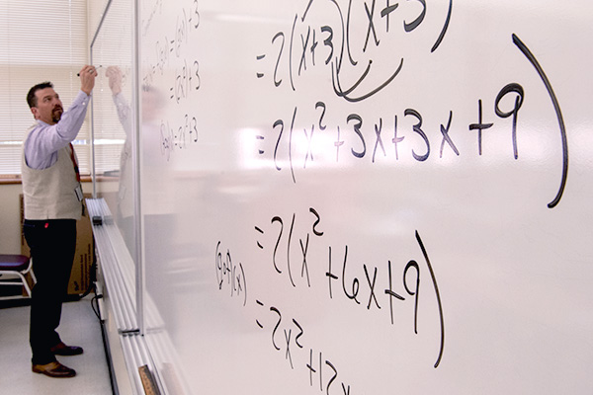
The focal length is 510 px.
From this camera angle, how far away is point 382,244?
28 centimetres

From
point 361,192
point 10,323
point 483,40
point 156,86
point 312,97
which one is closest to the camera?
point 483,40

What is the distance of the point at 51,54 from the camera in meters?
3.90

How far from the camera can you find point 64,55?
3.92m

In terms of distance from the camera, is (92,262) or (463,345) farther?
(92,262)

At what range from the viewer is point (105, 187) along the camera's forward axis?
2531 millimetres

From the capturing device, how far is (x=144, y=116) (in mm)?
1079

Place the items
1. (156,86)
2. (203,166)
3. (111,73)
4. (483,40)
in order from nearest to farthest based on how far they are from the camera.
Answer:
(483,40) → (203,166) → (156,86) → (111,73)

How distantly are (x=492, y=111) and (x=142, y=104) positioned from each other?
3.29 ft

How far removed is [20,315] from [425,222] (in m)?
3.80

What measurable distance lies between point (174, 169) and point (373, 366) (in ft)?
1.91

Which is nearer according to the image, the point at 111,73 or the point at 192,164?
the point at 192,164

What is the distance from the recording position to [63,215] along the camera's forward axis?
105 inches

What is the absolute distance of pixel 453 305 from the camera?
0.74 ft

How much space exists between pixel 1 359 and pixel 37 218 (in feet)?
2.74

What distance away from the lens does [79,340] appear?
3080mm

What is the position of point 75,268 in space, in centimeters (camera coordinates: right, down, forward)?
(-159, 51, 365)

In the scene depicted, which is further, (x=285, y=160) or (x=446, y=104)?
(x=285, y=160)

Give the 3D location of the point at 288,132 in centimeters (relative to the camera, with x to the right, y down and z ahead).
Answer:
(-1, -5, 40)

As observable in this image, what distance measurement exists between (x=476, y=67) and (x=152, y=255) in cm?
90

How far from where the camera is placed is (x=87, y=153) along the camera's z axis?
4004 mm

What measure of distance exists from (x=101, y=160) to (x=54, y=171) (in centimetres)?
24

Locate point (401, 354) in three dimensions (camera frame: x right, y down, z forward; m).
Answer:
(0.05, 0.08, 0.26)
